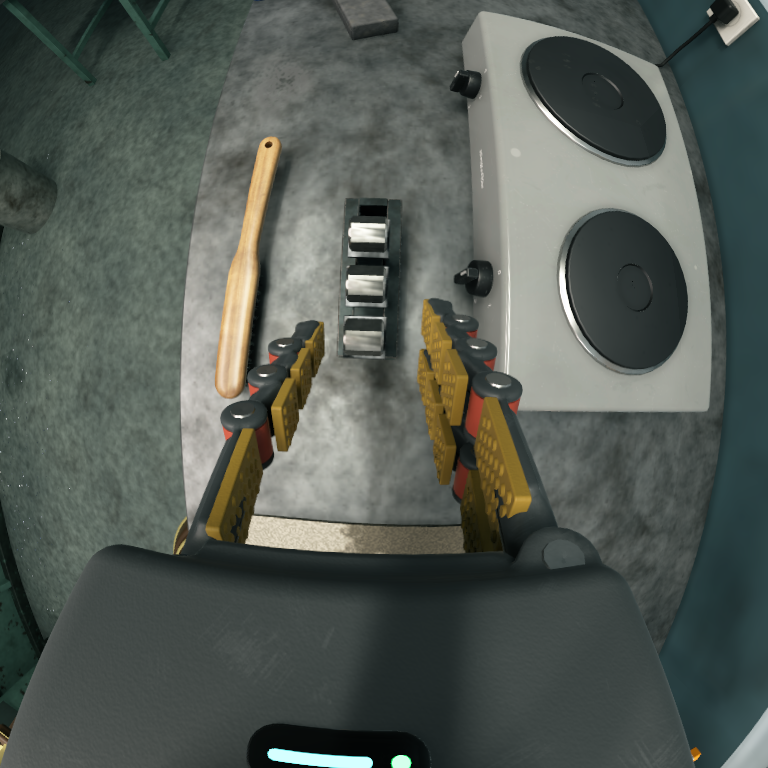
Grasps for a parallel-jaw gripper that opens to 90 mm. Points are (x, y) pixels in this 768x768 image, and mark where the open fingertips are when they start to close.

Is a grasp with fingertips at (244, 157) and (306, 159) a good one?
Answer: No

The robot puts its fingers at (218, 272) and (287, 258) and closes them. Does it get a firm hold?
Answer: Yes

